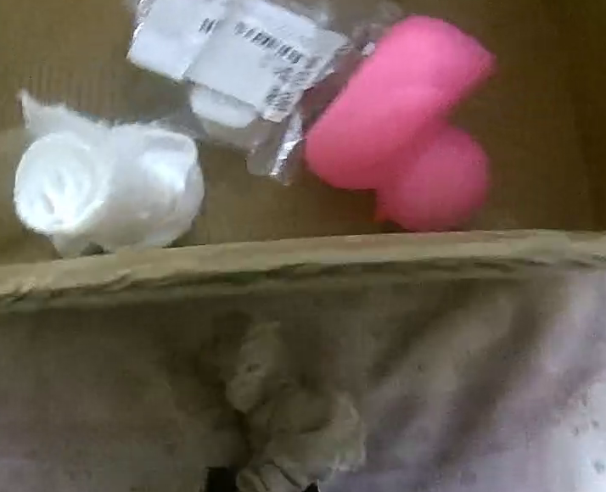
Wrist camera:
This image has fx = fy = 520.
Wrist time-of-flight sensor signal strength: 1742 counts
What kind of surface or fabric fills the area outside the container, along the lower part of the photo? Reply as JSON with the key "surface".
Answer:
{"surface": "pale pinkish fabric"}
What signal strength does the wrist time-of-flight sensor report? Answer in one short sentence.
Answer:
The sensor reports a signal strength of 1742 counts.
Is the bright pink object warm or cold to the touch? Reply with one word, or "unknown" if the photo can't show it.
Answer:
Unknown
How far is the cardboard box seen at [352, 264] from me, looking through this camera? Measure in cm.
Answer:
4.2cm
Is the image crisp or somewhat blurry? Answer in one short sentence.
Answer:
The image is somewhat blurry.
